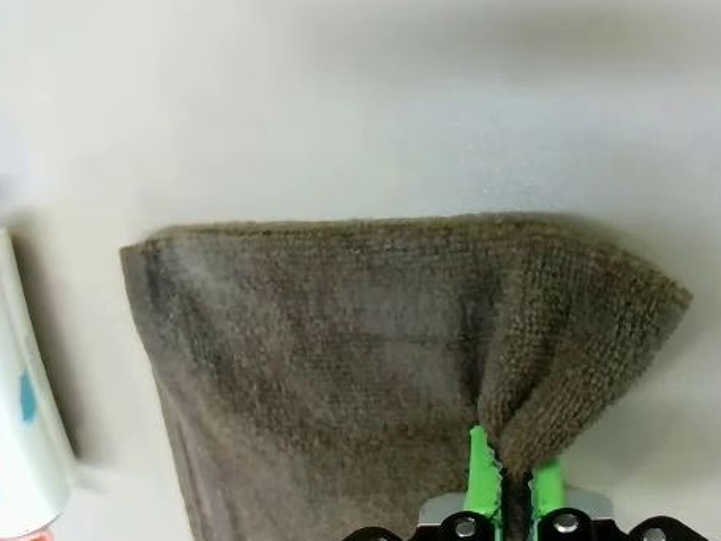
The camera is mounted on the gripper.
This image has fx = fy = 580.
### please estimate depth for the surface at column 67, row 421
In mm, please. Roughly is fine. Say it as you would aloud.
Two hundred fifteen millimetres

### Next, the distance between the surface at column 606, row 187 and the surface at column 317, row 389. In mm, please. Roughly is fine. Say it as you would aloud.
Ninety-four millimetres

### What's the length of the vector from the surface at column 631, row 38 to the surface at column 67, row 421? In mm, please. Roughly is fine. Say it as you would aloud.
Two hundred forty millimetres

